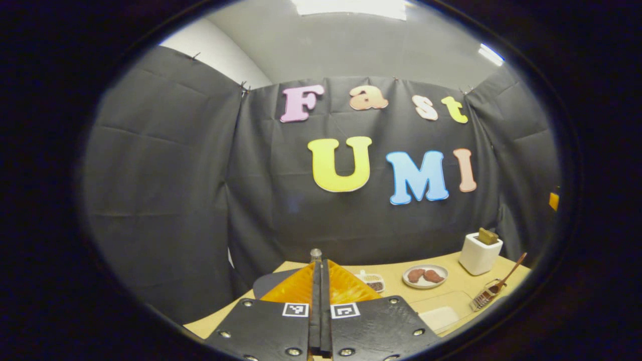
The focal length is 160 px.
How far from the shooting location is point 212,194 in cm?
77.2

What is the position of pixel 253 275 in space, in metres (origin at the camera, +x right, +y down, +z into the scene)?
(-0.457, 0.706, 0.836)

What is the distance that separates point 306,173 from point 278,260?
0.59 m

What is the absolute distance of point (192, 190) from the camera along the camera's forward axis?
2.093 feet

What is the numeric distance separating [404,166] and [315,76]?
106.40 inches

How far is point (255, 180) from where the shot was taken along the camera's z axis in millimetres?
860

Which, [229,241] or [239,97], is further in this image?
[239,97]

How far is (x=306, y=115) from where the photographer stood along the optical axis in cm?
91.6

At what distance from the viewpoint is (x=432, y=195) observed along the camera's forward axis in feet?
2.36

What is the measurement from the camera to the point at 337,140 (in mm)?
854

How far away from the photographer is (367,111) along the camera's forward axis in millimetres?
867

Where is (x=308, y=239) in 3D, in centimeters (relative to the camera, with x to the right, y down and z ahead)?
(-6.5, 34.0, 78.9)

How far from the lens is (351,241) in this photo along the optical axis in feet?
2.49

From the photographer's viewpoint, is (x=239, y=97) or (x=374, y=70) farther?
(x=374, y=70)

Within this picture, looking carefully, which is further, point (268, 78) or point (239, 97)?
point (268, 78)

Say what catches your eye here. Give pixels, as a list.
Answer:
- worktop (454,291)
- rice cooker (268,285)
- chopstick holder (479,253)

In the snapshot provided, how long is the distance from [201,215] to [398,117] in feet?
4.29

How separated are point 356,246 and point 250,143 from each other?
36.44 inches
